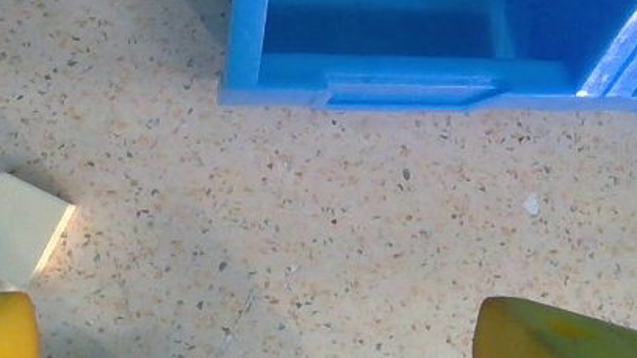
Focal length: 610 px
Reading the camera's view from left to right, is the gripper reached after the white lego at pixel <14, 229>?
yes
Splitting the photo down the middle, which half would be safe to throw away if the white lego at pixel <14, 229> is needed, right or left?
right
